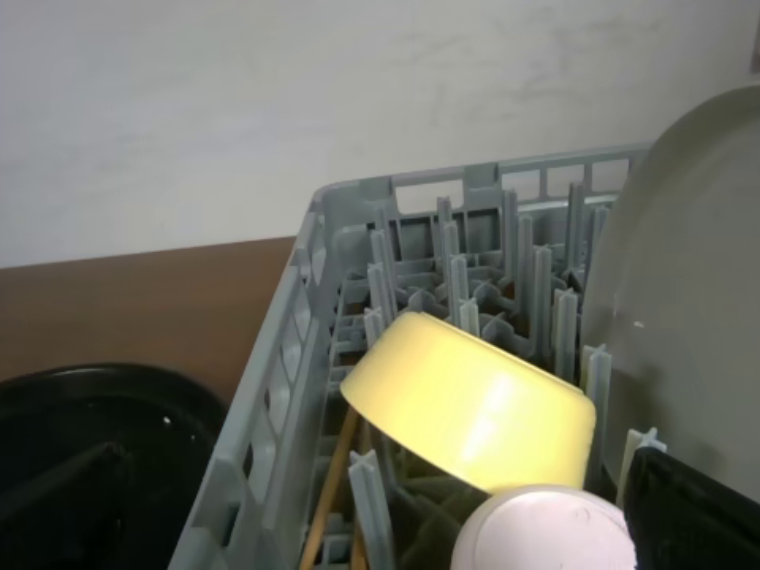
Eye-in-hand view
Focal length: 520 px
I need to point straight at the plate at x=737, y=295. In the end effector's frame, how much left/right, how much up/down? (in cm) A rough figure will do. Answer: The gripper should go 16 centimeters right and 3 centimeters down.
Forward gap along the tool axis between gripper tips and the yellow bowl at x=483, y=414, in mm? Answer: 81 millimeters or so.
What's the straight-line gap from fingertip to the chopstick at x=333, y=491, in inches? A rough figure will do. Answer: It's 8 inches.
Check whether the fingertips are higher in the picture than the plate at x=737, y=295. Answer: No.
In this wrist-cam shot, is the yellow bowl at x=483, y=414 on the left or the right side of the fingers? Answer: Right, I think.
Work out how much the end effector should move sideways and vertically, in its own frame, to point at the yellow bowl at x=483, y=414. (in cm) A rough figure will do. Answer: You'd move 4 centimeters right and 5 centimeters down.
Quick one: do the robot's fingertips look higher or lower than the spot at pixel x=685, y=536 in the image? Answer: In the image, the robot's fingertips appear higher than the spot at pixel x=685, y=536.
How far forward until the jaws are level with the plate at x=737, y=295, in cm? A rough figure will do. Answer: The plate at x=737, y=295 is 13 centimeters ahead.
